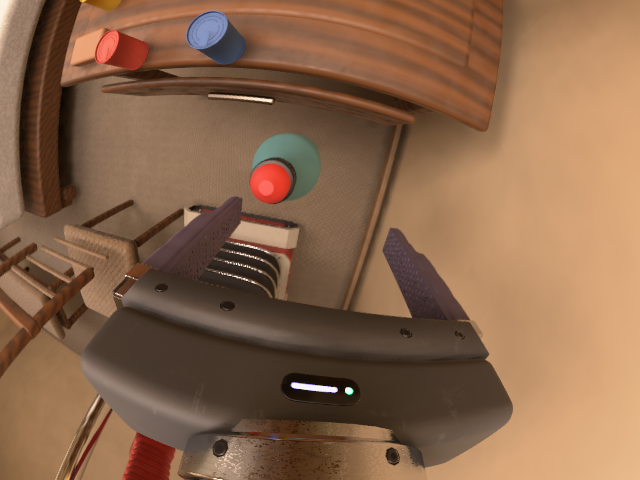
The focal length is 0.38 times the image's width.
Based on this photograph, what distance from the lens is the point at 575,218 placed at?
223 millimetres

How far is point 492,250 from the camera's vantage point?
42.0cm

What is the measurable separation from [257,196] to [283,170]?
25 millimetres

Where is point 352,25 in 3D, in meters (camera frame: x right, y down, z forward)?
(0.051, -0.338, 0.278)

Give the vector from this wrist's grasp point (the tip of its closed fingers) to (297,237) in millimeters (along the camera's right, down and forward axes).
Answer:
(-106, 1, 987)

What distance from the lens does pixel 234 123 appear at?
41.84 inches

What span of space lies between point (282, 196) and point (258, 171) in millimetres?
24

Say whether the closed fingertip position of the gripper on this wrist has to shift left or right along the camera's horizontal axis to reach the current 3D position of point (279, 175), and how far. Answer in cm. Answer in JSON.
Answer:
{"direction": "left", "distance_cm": 2.3}

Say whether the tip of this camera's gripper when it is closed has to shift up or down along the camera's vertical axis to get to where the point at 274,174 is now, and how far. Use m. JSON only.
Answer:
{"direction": "up", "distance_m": 0.030}

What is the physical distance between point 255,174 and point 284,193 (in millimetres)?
24

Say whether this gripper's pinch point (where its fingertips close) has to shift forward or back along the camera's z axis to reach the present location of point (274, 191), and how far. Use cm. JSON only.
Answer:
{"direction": "back", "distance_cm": 5.2}

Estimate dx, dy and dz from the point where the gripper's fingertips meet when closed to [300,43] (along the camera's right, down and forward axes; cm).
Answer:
(-2.6, -29.3, 8.6)

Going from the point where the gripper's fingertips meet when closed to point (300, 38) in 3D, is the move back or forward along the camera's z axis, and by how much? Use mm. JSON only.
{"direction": "forward", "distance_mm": 82}

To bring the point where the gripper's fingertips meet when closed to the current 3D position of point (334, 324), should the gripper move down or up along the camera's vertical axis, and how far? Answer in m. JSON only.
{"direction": "down", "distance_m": 0.039}

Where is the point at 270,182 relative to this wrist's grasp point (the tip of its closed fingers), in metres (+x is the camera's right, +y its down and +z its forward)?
(-0.028, -0.024, -0.056)

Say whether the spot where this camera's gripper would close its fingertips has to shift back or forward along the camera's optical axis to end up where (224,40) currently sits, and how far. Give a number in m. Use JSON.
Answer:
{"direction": "forward", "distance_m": 0.020}

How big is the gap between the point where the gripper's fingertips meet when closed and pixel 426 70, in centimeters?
33.7

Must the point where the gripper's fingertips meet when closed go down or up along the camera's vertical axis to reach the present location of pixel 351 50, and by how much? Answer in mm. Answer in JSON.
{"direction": "up", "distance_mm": 283}

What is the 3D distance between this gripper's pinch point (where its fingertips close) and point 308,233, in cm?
110.2

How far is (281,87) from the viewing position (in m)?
0.371
